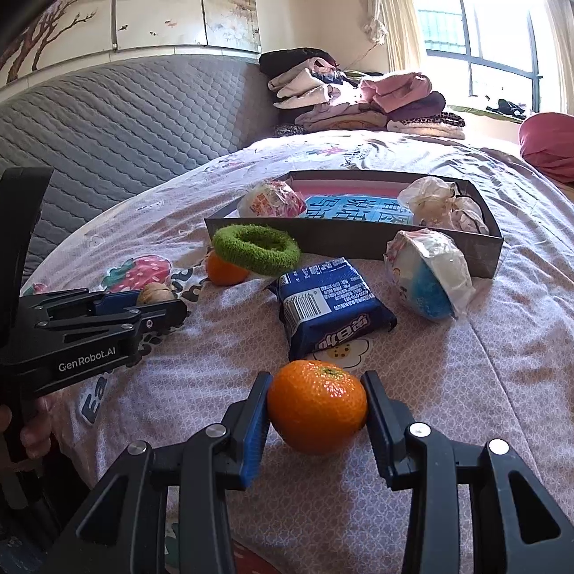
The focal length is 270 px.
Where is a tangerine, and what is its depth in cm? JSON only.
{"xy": [317, 403], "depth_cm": 9.0}
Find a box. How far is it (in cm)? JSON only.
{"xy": [332, 238], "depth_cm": 23.2}
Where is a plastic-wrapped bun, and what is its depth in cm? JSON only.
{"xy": [425, 266], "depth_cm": 13.9}
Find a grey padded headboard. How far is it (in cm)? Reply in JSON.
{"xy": [118, 128], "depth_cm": 52.5}
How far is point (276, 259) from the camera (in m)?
0.191
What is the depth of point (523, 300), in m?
0.167
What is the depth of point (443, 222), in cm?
22.0
